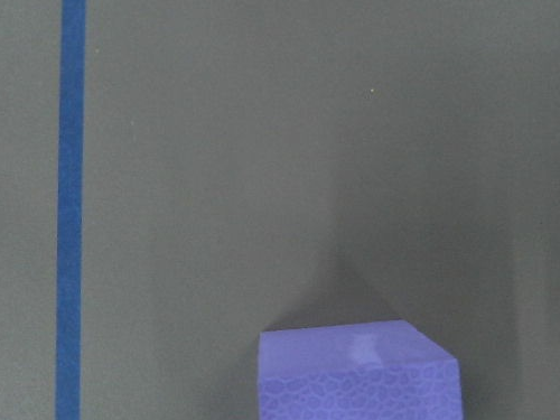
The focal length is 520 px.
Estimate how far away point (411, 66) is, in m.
0.22
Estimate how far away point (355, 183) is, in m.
0.22
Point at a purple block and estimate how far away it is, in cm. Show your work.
Location: (361, 399)
Endpoints: (260, 408), (459, 395)
Span in the image = sqrt((459 - 260)**2 + (408 - 395)**2) = 199 px
Actual span ~ 6.1 cm
Depth = focal length * actual span / span in the image = 520 * 6.1 / 199 = 15.9 cm
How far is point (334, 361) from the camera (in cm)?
16.9
